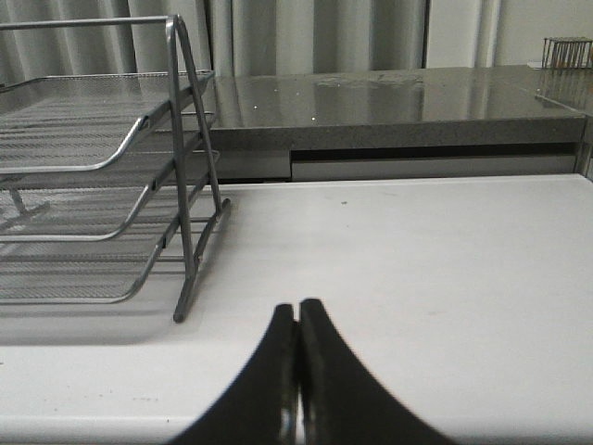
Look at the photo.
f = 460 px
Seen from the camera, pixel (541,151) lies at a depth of 737 mm.
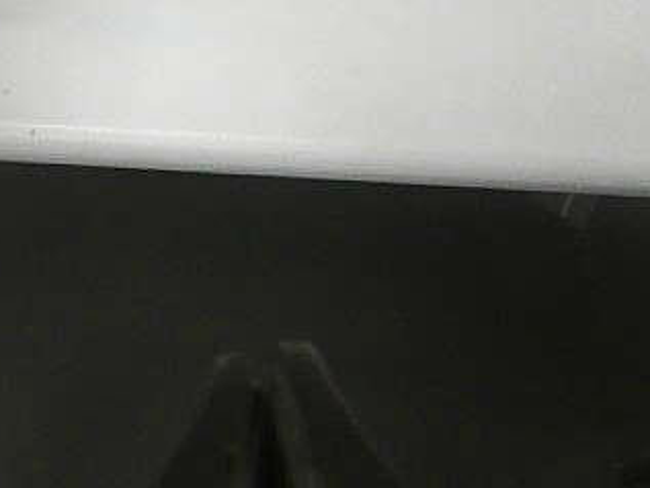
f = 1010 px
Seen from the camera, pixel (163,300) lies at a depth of 1164 mm.
